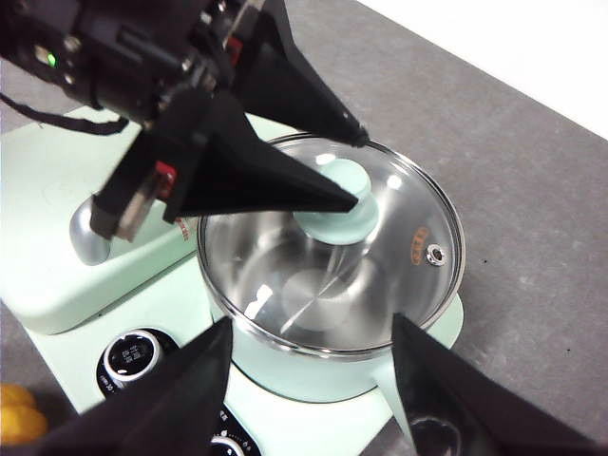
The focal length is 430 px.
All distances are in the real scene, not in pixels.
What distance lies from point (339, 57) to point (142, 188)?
1.732ft

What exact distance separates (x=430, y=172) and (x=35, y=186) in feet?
1.279

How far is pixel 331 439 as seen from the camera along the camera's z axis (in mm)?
268

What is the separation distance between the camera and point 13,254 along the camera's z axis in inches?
11.30

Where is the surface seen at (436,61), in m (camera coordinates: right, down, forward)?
(0.187, -0.248, 0.644)

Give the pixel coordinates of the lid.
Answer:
[399,257]

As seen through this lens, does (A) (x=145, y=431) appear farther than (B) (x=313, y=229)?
No

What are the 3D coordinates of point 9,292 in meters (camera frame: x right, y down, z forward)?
(-0.193, 0.042, 0.275)

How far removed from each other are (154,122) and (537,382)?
0.359 m

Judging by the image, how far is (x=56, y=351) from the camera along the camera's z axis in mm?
283

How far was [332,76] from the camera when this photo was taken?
1.959ft

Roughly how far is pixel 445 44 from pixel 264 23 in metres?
0.544

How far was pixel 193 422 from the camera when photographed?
3.60 inches

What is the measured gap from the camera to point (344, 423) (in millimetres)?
275

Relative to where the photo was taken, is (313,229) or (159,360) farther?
(159,360)

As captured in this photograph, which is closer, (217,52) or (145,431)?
(145,431)

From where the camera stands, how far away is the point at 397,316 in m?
0.120

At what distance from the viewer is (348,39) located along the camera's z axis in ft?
2.161
